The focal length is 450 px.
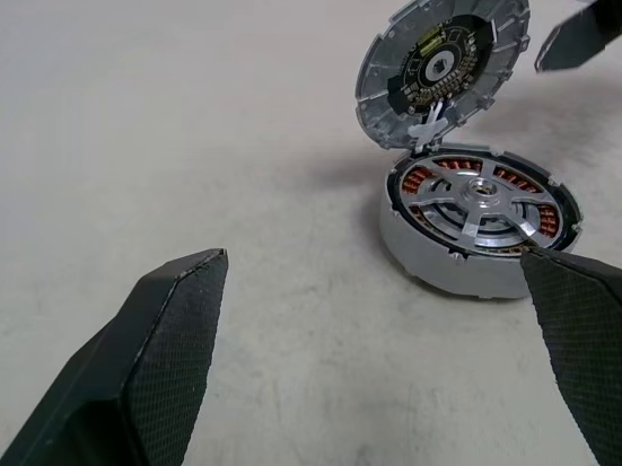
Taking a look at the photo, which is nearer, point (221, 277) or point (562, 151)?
point (221, 277)

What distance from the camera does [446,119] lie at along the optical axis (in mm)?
189

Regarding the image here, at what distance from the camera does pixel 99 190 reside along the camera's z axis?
0.752ft

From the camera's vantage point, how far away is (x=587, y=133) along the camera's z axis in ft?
0.928

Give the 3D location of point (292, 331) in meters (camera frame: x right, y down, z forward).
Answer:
(-0.007, 0.037, 0.171)

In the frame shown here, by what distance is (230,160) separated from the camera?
9.87 inches

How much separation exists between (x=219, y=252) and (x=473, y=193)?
0.119 metres

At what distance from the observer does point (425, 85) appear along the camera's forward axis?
173 mm

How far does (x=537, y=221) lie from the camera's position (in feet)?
0.560

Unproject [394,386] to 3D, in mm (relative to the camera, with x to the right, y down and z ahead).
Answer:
(29, 53, 155)

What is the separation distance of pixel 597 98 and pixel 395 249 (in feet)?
0.816

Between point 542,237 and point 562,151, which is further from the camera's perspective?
point 562,151

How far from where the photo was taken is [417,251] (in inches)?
6.76

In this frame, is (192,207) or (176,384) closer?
(176,384)

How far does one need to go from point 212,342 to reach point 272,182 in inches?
5.99

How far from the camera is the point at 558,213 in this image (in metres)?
0.174

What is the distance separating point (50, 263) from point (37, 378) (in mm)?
56

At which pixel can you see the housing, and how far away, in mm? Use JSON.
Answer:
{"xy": [414, 246], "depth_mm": 171}
